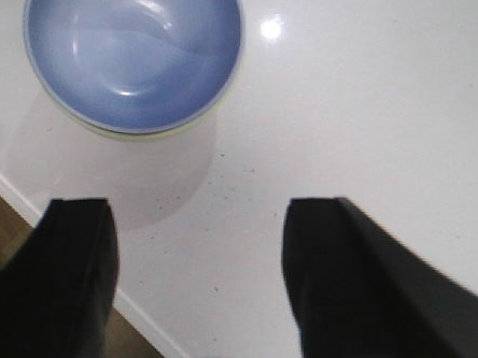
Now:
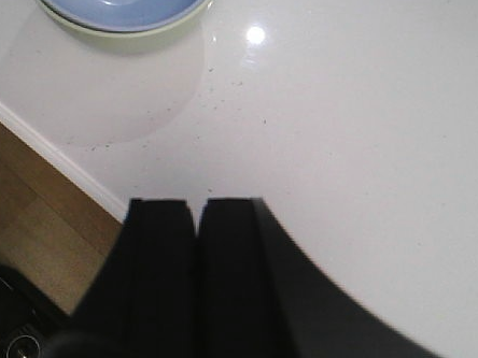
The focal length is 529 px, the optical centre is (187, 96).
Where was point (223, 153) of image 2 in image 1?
[232, 247]
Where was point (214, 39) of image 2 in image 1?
[227, 121]
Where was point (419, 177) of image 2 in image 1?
hidden
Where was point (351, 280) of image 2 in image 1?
out of view
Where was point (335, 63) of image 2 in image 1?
[349, 152]
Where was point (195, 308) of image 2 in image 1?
on the gripper
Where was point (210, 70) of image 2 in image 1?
[222, 155]
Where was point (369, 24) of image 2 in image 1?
[386, 109]
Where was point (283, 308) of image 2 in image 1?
on the gripper
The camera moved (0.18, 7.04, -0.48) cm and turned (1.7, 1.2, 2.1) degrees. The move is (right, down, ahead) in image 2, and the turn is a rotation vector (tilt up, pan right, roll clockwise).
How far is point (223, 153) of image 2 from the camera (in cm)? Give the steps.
In image 1: (232, 247)
Lens distortion: small
With the camera's turn undone = (232, 247) rotated by (-1.7, -1.2, -2.1) degrees = (227, 262)
Parallax in y = 262 - 153 = 109 px
Pixels from centre = 262 - 96 = 166 px
Depth = (focal length * move down - pixels from centre * move ahead) / parallax = (529 * 7.04 - 166 * (-0.48)) / 109 = (3724.16 - (-79.68)) / 109 = 3803.84 / 109 = 34.9 cm
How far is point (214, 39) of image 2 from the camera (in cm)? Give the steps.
In image 1: (227, 121)
Lens distortion: small
With the camera's turn undone = (227, 121) rotated by (-1.7, -1.2, -2.1) degrees = (217, 135)
Parallax in y = 135 - 39 = 96 px
Pixels from centre = 135 - 96 = 39 px
Depth = (focal length * move down - pixels from centre * move ahead) / parallax = (529 * 7.04 - 39 * (-0.48)) / 96 = (3724.16 - (-18.72)) / 96 = 3742.88 / 96 = 39.0 cm
